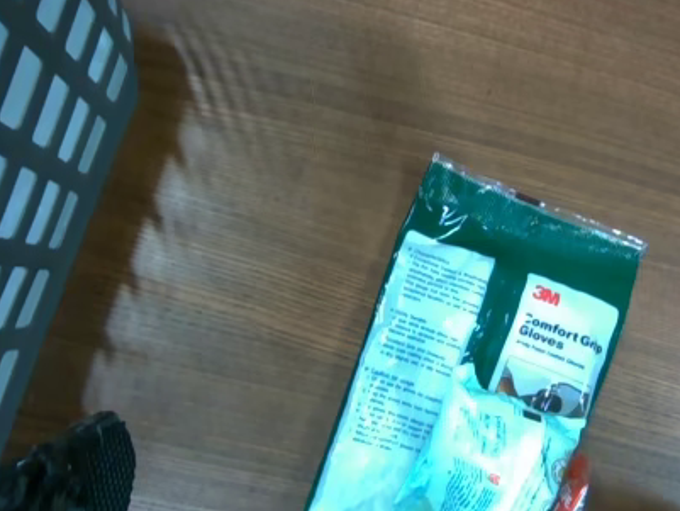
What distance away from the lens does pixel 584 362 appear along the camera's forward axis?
11.29 inches

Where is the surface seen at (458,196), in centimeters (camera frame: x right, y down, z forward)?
(6.8, -3.4, 30.5)

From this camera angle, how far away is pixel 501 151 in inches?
12.48

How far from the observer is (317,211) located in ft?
1.033

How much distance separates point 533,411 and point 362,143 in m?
0.173

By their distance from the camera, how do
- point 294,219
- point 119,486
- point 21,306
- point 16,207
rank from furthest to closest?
1. point 294,219
2. point 21,306
3. point 16,207
4. point 119,486

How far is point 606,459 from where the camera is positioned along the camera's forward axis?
0.296 metres

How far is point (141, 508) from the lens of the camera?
11.80 inches

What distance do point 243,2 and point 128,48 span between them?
86 millimetres

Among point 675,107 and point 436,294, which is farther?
point 675,107

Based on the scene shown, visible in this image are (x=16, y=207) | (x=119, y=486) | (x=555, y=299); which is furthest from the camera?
(x=555, y=299)

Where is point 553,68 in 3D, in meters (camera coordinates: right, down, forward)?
(0.132, -0.115, 0.322)

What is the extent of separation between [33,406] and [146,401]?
56 millimetres

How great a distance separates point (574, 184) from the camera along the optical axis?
31.4 centimetres

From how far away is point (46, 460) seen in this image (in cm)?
8.1

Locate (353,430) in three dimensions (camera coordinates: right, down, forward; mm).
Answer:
(8, 89, 285)

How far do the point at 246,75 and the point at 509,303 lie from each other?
19.7 centimetres

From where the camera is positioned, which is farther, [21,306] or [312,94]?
[312,94]

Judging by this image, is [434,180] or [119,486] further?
[434,180]

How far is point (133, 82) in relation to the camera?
11.83 inches

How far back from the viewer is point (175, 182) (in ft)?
1.044

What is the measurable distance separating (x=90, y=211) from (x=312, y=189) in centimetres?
11.5

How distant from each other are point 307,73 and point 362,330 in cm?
15.1
